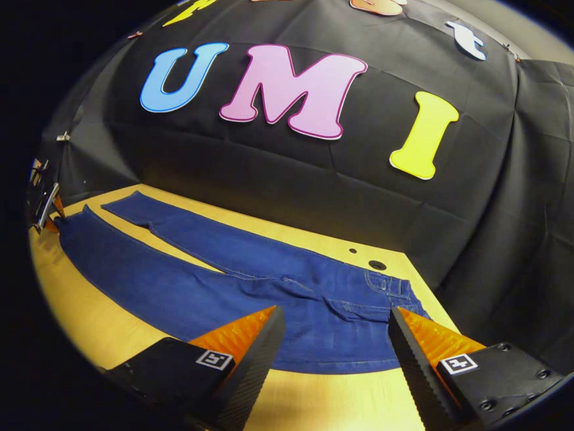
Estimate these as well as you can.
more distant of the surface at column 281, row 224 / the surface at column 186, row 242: surface at column 281, row 224
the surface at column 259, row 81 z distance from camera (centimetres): 45.2
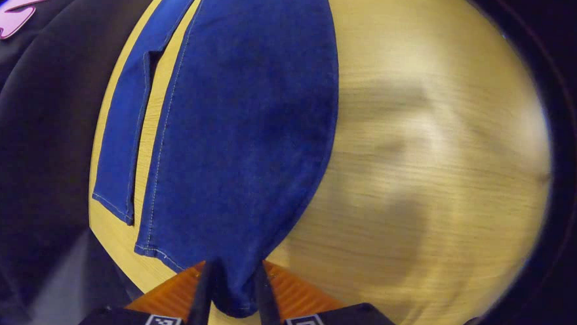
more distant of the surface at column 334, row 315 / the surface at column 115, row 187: surface at column 115, row 187
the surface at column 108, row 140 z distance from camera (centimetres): 26.7
